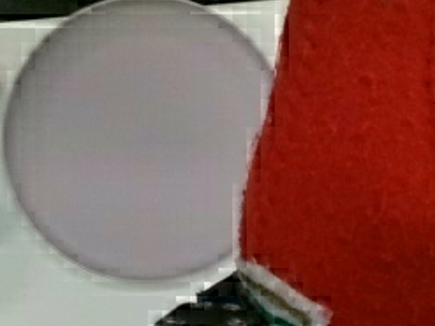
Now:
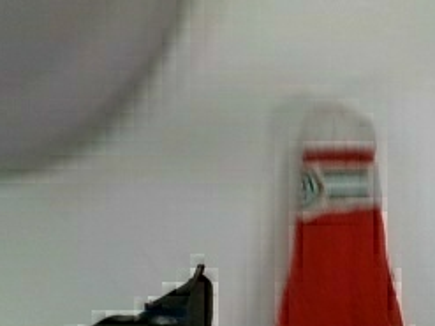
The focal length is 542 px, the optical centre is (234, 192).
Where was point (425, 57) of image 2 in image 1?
out of view
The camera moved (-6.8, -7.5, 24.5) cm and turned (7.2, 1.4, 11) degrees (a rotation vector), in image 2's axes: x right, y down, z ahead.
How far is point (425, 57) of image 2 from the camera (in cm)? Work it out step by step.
In image 1: out of view, so can't triangulate
Depth by eye ~ 25.5 cm
